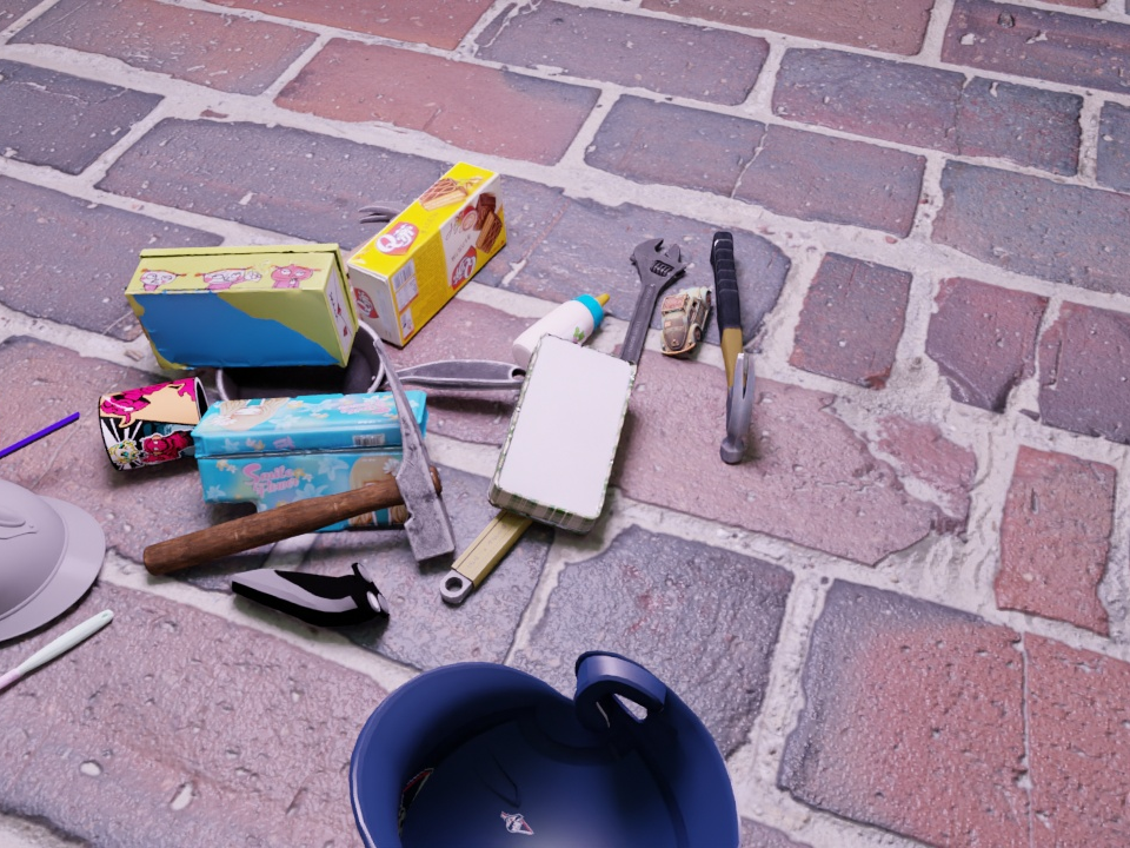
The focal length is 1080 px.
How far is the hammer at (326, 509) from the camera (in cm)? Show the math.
Edge pixels: (152, 574), (388, 356)
Physical size across the view ≈ 31.3 cm
Size in the image = sqrt((388 - 152)^2 + (574 - 356)^2) = 321 px
Depth = focal length * physical size / size in the image = 1080 * 31.3 / 321 = 105.3 cm
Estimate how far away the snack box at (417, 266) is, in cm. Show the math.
Edge pixels: (358, 315), (499, 176)
Physical size across the view ≈ 23.9 cm
Size in the image = sqrt((499 - 358)^2 + (315 - 176)^2) = 198 px
Depth = focal length * physical size / size in the image = 1080 * 23.9 / 198 = 130.4 cm
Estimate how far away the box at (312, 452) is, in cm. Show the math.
Edge pixels: (197, 469), (401, 457)
Physical size across the view ≈ 21.1 cm
Size in the image = sqrt((401 - 197)^2 + (469 - 457)^2) = 204 px
Depth = focal length * physical size / size in the image = 1080 * 21.1 / 204 = 111.7 cm
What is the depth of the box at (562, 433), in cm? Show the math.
Edge pixels: (593, 349), (538, 521)
Physical size across the view ≈ 18.8 cm
Size in the image = sqrt((593 - 538)^2 + (521 - 349)^2) = 181 px
Depth = focal length * physical size / size in the image = 1080 * 18.8 / 181 = 112.2 cm
